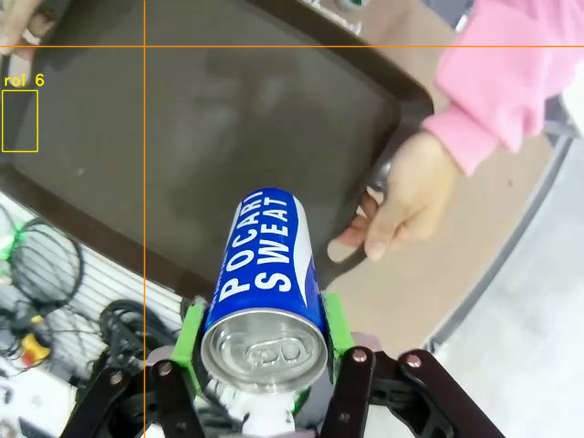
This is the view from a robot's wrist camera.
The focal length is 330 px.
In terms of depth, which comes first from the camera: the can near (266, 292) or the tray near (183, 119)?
The can

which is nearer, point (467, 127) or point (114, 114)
Point (467, 127)

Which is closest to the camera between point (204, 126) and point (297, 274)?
Point (297, 274)

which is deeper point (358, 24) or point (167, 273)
Point (358, 24)

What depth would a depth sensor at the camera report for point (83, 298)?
70.1 centimeters

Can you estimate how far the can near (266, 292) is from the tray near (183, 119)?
22.1 centimeters

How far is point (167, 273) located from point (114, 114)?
16.1 centimeters

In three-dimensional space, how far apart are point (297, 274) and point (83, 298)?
78.8 centimeters

